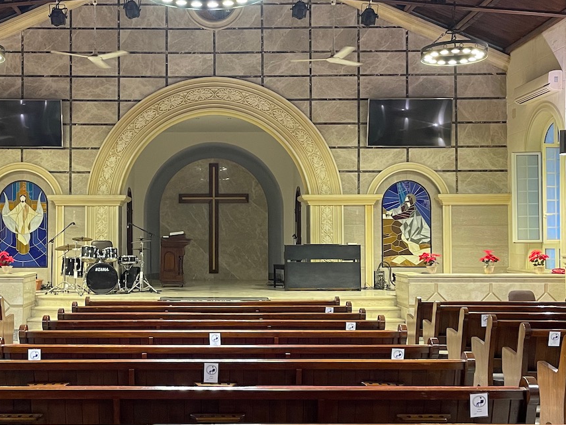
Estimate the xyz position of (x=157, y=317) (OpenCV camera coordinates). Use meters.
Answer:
(-1.08, 0.90, 6.46)

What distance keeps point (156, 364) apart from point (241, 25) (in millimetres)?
11116

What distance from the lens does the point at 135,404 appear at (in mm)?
2839

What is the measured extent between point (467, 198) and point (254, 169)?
224 inches

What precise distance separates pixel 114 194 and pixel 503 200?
22.8 ft

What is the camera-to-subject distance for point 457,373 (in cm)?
370

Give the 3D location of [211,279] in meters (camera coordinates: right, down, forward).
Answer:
(-1.69, 1.57, 17.79)

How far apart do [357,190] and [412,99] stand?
6.22ft

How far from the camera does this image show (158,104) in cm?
1364

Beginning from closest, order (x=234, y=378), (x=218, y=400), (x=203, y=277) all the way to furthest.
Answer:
(x=218, y=400) → (x=234, y=378) → (x=203, y=277)

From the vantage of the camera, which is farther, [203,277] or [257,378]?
[203,277]

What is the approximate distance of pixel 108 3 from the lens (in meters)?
13.6

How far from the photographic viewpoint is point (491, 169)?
14.1m

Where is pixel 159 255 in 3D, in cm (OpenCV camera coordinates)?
(-273, 96, 1664)

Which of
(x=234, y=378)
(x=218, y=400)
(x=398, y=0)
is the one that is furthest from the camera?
(x=398, y=0)

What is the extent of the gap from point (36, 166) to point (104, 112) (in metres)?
1.57

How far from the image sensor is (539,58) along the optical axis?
12.7m

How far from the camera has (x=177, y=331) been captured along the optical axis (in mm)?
5064

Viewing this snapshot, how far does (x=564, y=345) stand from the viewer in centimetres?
429

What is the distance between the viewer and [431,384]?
3.82 meters

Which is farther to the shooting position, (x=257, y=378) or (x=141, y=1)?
(x=141, y=1)

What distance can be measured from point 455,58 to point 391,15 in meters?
2.48

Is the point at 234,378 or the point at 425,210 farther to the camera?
the point at 425,210
